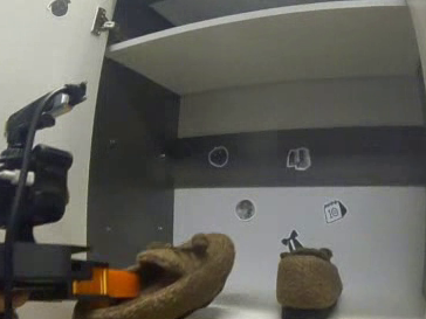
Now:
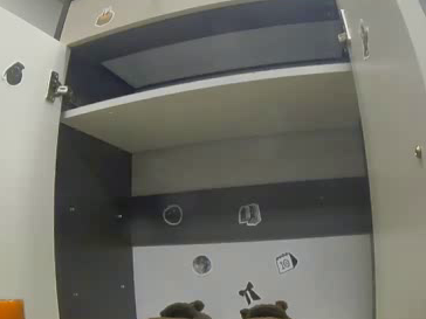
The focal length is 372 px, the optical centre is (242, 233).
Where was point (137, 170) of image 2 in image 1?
[184, 112]
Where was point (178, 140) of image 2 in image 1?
[228, 82]
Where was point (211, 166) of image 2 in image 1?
[261, 109]
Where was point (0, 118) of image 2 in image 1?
[42, 48]
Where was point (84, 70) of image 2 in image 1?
[132, 10]
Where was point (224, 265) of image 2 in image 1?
[268, 211]
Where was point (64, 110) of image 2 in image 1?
[110, 44]
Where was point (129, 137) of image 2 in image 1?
[177, 76]
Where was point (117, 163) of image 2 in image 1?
[164, 103]
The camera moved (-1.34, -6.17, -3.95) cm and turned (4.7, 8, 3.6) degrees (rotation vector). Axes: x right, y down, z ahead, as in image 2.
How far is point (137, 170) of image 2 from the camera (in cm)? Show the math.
Match in image 1: (184, 112)
Lens distortion: too large to triangulate
Estimated depth: about 80.0 cm
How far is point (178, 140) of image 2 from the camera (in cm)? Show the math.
Match in image 1: (228, 82)
Lens distortion: too large to triangulate
Estimated depth: about 74.2 cm
